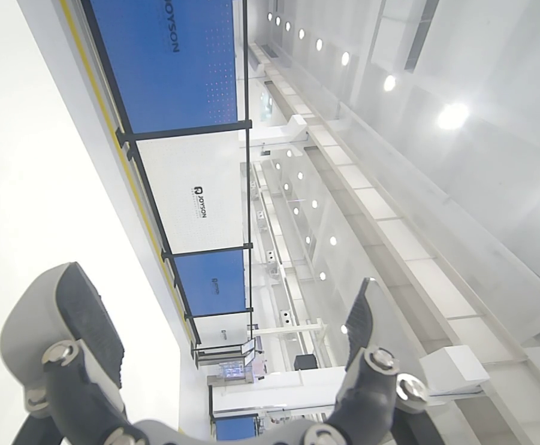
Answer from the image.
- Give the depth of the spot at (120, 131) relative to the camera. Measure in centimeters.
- 212.8cm
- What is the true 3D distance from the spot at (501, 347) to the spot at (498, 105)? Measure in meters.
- 3.811m
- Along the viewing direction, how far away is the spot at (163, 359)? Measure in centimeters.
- 67.0cm
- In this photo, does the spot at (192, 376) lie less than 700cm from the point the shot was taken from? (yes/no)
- Yes
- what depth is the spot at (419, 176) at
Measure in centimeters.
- 632.9cm
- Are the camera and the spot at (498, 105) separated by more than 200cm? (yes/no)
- Yes
